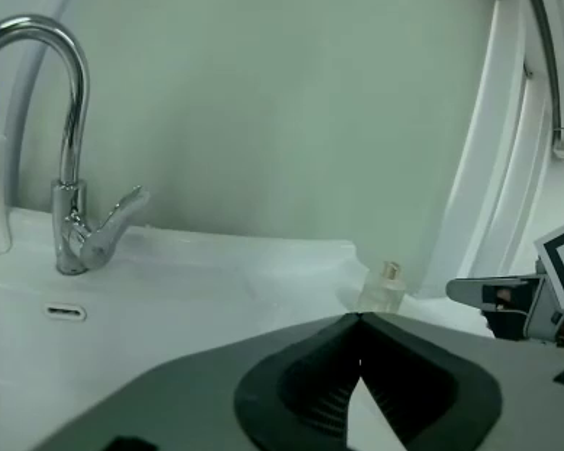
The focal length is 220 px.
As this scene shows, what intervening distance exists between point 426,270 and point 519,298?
1191mm

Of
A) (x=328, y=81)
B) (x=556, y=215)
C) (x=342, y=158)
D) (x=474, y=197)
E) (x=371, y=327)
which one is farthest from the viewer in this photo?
(x=556, y=215)

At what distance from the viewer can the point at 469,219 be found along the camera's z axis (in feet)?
2.95

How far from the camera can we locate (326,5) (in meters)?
0.41

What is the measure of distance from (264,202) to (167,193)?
0.22 meters

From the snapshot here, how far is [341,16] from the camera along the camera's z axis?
0.44 metres

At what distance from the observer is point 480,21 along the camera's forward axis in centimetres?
61.0

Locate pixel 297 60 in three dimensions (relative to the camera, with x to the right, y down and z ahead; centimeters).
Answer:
(1.5, -39.7, 45.5)

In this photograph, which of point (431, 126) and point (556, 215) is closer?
point (431, 126)

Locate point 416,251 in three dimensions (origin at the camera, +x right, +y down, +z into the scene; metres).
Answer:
(0.674, 0.147, 0.968)

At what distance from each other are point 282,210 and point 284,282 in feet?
0.73

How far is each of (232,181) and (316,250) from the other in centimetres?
24.4

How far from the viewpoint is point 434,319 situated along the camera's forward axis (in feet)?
1.07

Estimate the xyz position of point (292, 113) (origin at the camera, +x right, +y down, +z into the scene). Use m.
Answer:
(0.014, -0.271, 0.502)

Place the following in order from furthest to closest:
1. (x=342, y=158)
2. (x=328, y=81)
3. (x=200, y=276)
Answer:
(x=342, y=158) > (x=328, y=81) > (x=200, y=276)

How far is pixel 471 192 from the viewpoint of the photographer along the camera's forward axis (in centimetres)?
88.3

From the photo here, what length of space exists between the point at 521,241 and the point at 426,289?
2324mm

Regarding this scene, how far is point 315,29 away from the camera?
0.43 metres

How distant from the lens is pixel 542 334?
0.09 m

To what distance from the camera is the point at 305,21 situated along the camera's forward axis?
1.376ft

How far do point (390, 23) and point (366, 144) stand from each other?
0.43 m

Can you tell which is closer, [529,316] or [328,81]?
[529,316]
